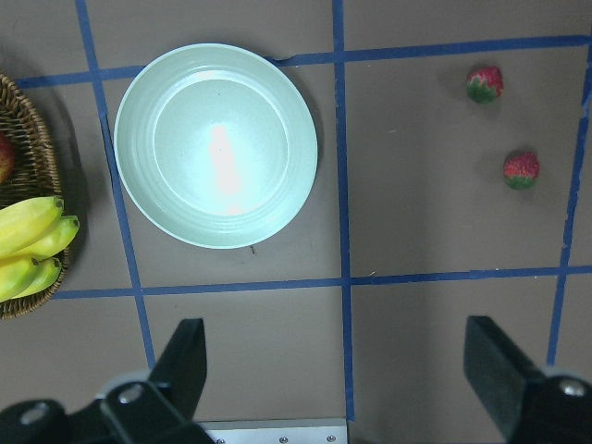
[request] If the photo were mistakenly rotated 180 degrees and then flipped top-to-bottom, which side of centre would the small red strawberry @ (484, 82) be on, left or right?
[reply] Left.
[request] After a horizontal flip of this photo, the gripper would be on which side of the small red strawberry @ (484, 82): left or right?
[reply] Right.
